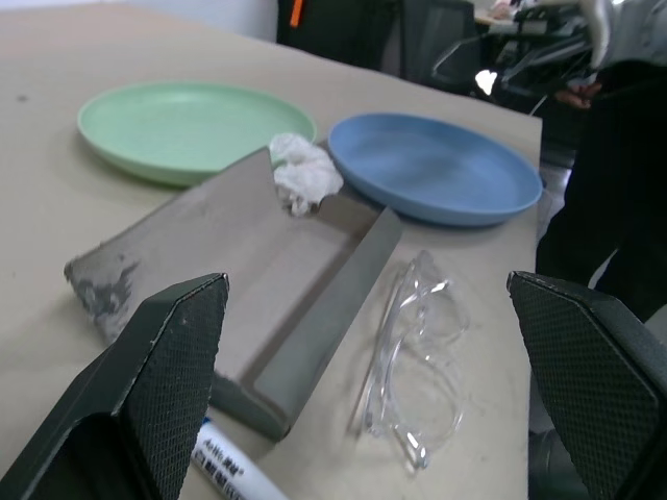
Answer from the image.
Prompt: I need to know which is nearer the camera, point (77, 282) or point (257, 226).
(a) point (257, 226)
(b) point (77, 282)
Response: (b)

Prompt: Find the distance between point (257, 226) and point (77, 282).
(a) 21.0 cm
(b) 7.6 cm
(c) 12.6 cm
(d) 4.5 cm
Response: (c)

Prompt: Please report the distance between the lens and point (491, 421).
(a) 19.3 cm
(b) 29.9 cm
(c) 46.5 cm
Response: (a)

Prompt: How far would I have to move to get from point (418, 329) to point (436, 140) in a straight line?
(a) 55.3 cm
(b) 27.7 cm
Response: (b)

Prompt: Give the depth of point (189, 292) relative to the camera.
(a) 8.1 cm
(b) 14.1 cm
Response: (a)

